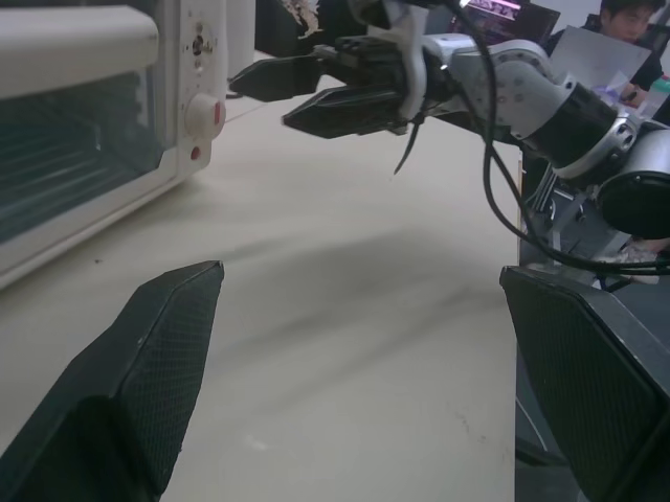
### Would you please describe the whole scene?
A pale table stretches across the view, with a white toaster oven at the left and dark gripper fingers at the lower edges. A grey and black robot arm with a cable reaches in from the right. A person is partly visible in the upper right background.

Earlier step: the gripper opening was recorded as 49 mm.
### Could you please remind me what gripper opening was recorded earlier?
49 mm

### Quick one: depth of the spot at (125, 327) (cm)? Number only.
7

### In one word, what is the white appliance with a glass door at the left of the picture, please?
Oven

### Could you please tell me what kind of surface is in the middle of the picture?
A plain, pale tabletop

### Compute the depth of the red button near (195, 153) in camera coordinates. [cm] Number only.
37

### Find the depth of the spot at (649, 170). [cm] Number only.
30

### How do the spot at (30, 264) and the spot at (410, 299) compare, which is closer to the camera?
spot at (30, 264)

